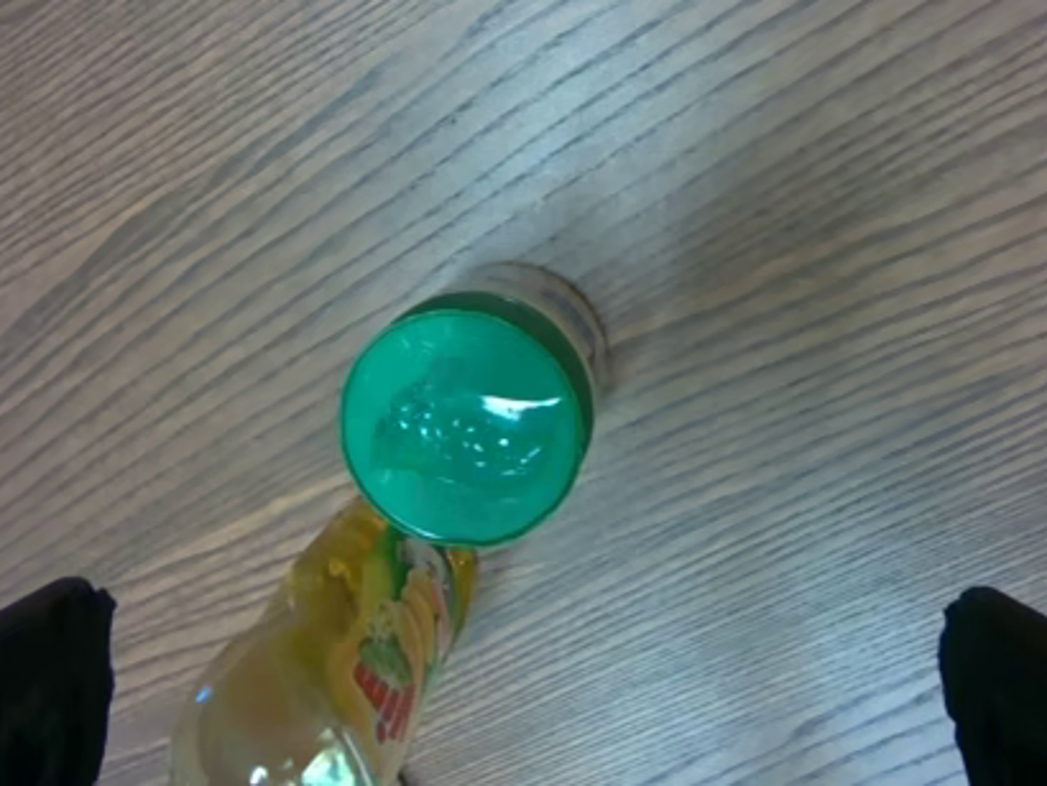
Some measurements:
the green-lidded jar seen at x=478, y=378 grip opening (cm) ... 6.3
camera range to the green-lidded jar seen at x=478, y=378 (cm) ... 20.9
